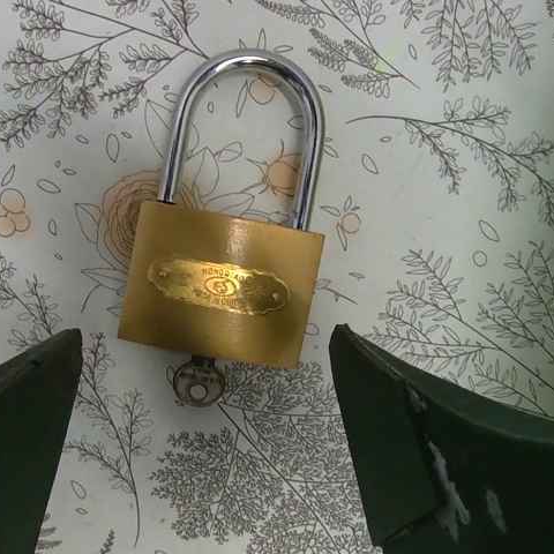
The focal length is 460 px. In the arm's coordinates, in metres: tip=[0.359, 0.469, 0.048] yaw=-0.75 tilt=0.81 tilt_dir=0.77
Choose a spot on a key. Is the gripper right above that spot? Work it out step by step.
Key: at (196, 382)
Spot straight below the gripper: (205, 336)
Offset right in the image ~ -0.004 m
Offset up in the image ~ -0.020 m
Image right, in the arm's axes = (cos(yaw), sin(yaw)) = (cos(-0.75), sin(-0.75)) = (0.732, -0.682)
Image up, in the arm's axes = (-sin(yaw), cos(yaw)) = (0.682, 0.732)
Move = offset right * image right + offset up * image up = -0.004 * (0.732, -0.682) + (-0.020) * (0.682, 0.732) = (-0.017, -0.012) m
New position = tip + move = (0.359, 0.469) + (-0.017, -0.012) = (0.342, 0.457) m
Distance to move = sqrt((-0.017)**2 + (-0.012)**2) = 0.021 m
Lined up (within 0.02 m)? 0.021 >= 0.02, so no
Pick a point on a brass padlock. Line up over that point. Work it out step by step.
Brass padlock: at (224, 290)
Spot straight below the gripper: (205, 336)
Offset right in the image ~ 0.006 m
Offset up in the image ~ 0.015 m
Image right, in the arm's axes = (cos(yaw), sin(yaw)) = (cos(-0.75), sin(-0.75)) = (0.732, -0.682)
Image up, in the arm's axes = (-sin(yaw), cos(yaw)) = (0.682, 0.732)
Move = offset right * image right + offset up * image up = 0.006 * (0.732, -0.682) + 0.015 * (0.682, 0.732) = (0.015, 0.007) m
New position = tip + move = (0.359, 0.469) + (0.015, 0.007) = (0.374, 0.476) m
Distance to move = sqrt(0.015**2 + 0.007**2) = 0.017 m
Lined up before moving (within 0.02 m)? 0.017 < 0.02, so yes
